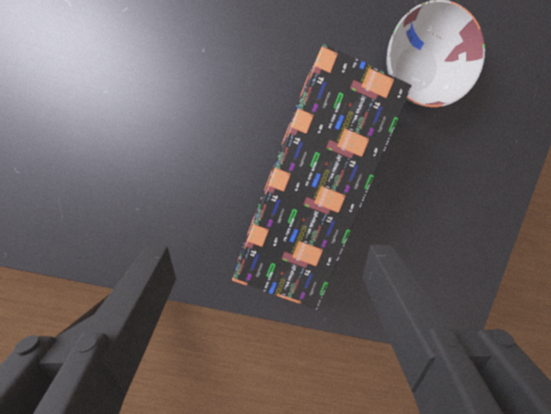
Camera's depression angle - 82°
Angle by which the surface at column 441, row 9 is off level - 66°
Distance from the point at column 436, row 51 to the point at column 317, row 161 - 183 mm
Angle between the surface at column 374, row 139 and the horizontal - 0°
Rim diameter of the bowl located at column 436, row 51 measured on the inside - 88 mm
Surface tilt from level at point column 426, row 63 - 0°
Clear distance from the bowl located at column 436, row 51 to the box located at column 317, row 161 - 6 mm
